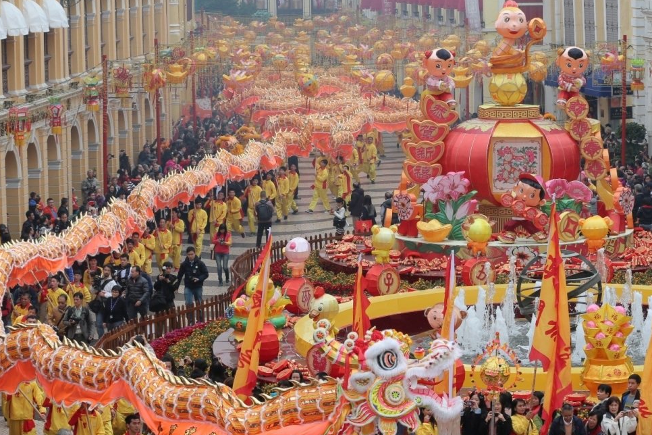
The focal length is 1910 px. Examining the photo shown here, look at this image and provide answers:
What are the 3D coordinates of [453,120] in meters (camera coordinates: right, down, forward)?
(2.36, -1.78, 35.23)

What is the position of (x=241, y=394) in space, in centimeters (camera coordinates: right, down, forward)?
(-99, 209, 2256)

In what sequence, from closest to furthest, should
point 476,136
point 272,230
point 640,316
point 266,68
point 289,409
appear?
point 289,409 → point 640,316 → point 476,136 → point 272,230 → point 266,68

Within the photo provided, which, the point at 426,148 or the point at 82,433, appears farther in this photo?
the point at 426,148

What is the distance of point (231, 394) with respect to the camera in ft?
62.7

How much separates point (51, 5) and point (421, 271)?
697 inches

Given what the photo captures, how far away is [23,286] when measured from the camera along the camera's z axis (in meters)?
29.5

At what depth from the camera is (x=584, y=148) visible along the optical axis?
34442 millimetres

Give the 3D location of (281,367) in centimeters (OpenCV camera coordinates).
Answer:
(-57, 189, 2420)

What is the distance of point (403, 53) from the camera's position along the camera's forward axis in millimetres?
66760

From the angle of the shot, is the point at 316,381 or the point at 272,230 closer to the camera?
the point at 316,381

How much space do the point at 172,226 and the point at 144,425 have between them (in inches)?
546

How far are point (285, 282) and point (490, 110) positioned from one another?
6166 mm

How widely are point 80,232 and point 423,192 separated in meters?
6.56

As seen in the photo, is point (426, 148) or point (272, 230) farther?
point (272, 230)

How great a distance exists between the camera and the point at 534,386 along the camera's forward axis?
22695 millimetres

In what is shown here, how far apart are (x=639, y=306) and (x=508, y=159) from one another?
6.89 metres

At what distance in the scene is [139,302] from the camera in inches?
1150

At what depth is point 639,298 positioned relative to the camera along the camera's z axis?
27794mm

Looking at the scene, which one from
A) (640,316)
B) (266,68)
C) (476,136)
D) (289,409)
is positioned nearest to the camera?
(289,409)

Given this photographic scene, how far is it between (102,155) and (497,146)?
17.1 meters

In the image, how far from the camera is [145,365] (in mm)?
20128

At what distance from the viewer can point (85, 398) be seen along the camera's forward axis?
2067cm
